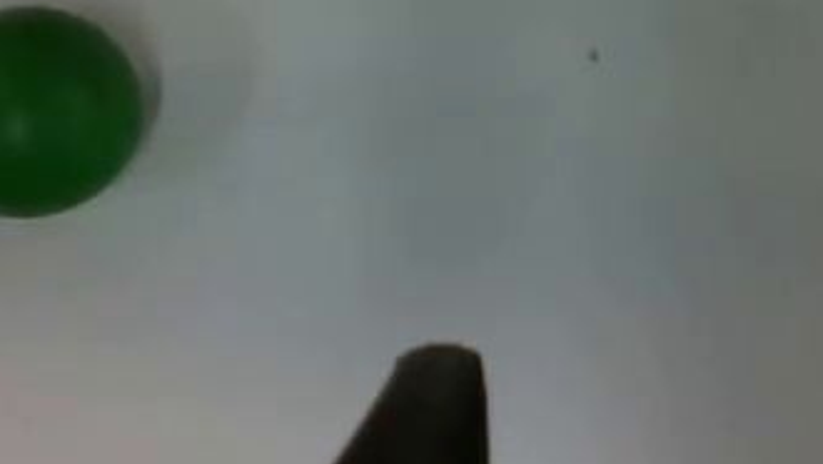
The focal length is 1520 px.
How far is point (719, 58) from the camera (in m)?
0.35
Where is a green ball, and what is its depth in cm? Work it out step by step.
Position in the image: (26, 98)
Endpoints: (28, 8), (28, 215)
Size in the image = 215 - 8 = 207 px
Actual size: about 4.4 cm
Distance from the camera = focal length * actual size / size in the image = 1520 * 4.4 / 207 = 32.3 cm
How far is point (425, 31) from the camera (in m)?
0.35
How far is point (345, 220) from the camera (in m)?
0.34
